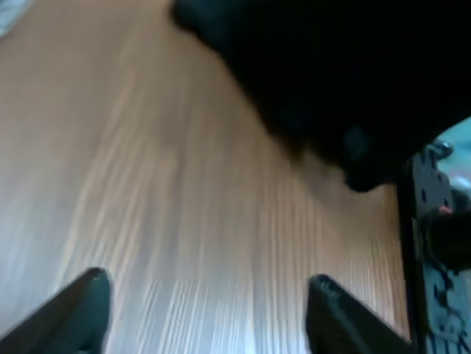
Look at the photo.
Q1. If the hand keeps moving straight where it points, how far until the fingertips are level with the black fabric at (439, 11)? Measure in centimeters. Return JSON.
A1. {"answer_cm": 25.7}

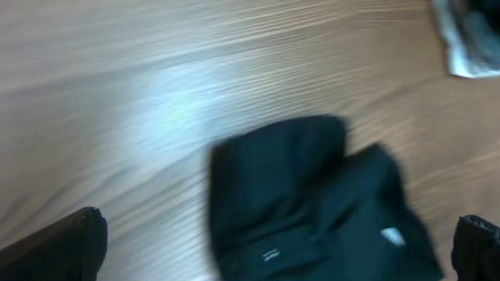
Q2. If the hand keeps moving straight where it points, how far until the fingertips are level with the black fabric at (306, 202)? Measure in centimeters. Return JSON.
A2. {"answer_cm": 19.6}

